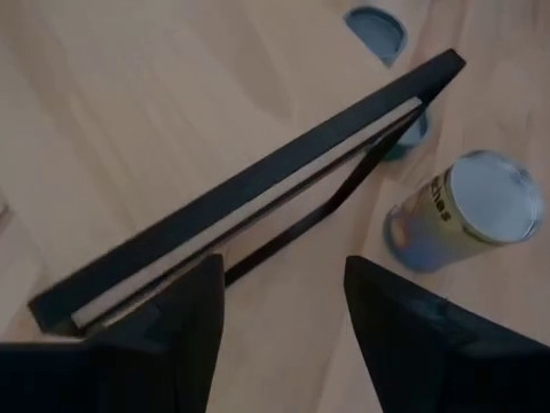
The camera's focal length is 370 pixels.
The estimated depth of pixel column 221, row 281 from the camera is 94 mm.
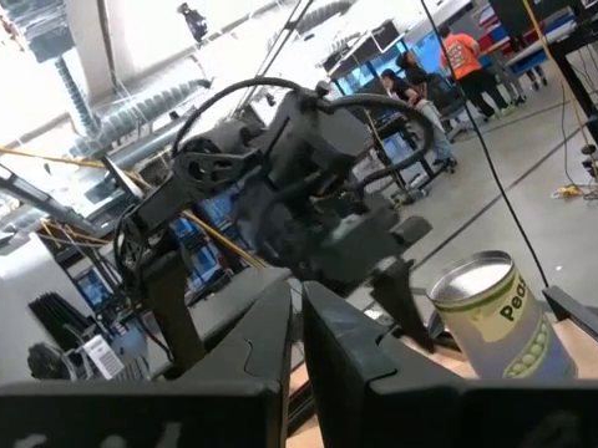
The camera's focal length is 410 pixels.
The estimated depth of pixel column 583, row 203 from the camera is 2559 mm.
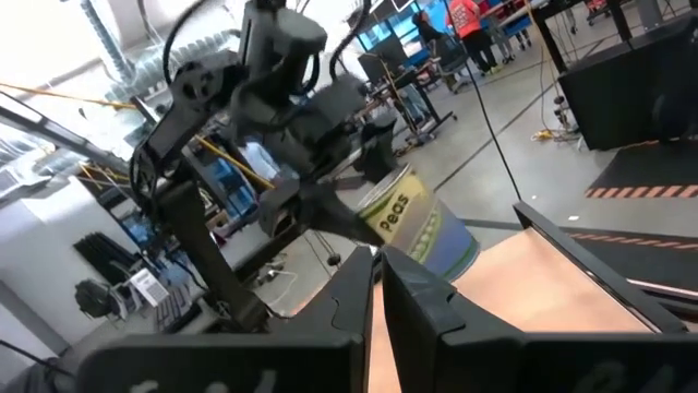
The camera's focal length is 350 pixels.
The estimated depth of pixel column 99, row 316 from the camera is 3836 mm.
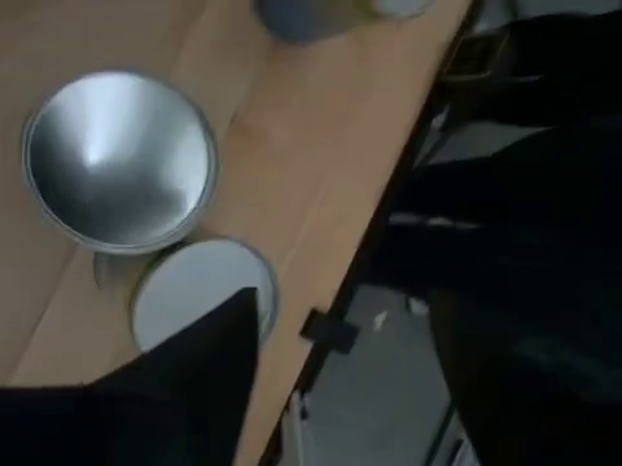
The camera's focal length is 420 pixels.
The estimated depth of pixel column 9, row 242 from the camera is 220 mm.
